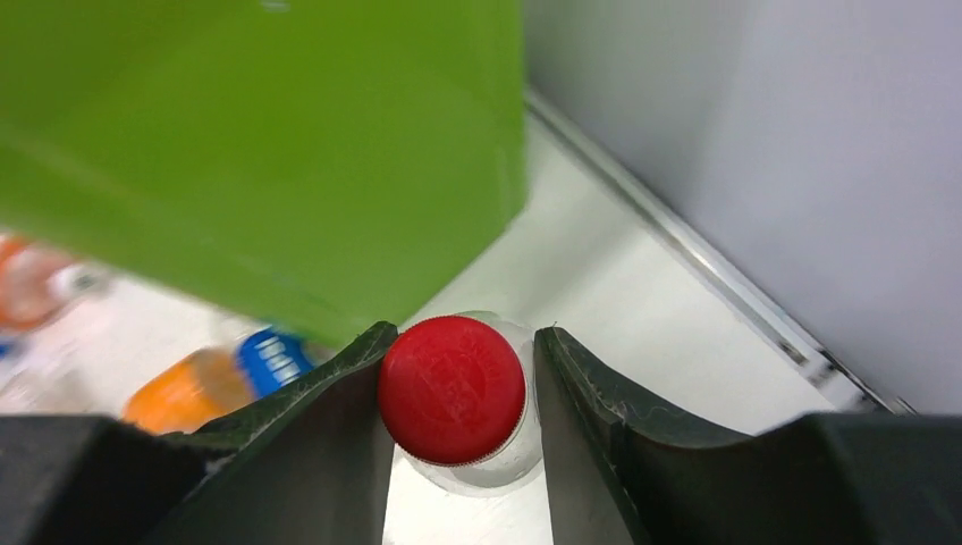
Question: Quick one: is the red cap at pixel (452,394) under 0.02 m wide? Answer yes or no.
Answer: No.

Question: How much distance separates the camera from the blue label at pixel (271,360)? Reply in plain English.
Answer: It's 0.387 m away.

Question: Which object, the bottle at pixel (44,278) or the red cap at pixel (452,394), has more distance to the camera? Reply in plain English.
Answer: I'd go with the bottle.

